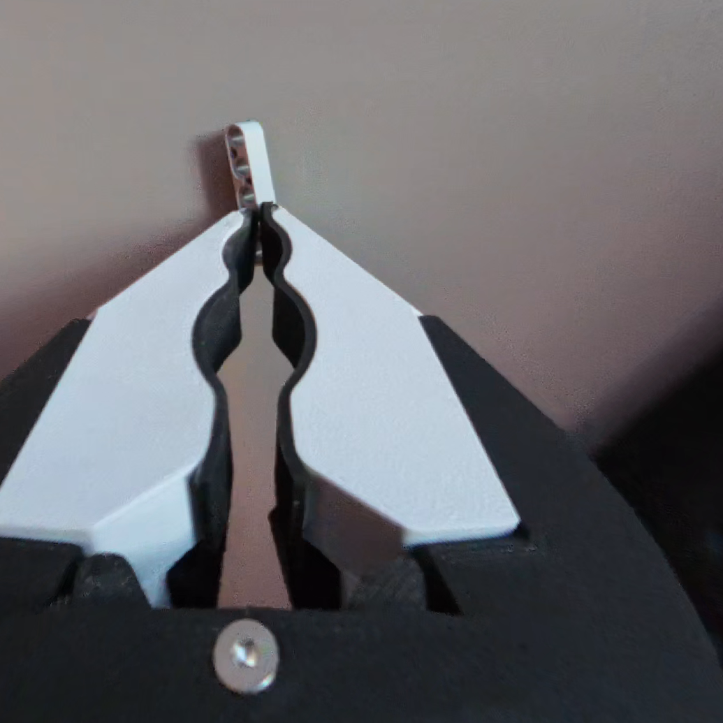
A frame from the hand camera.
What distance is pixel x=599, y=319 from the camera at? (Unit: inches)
6.7 inches
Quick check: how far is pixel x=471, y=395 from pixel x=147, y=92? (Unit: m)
0.122 metres
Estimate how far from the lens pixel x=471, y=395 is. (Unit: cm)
8.7 centimetres
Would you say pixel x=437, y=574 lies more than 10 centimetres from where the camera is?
No
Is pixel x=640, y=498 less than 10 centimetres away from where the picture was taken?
No
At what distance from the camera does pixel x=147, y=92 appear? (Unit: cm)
14.1 centimetres
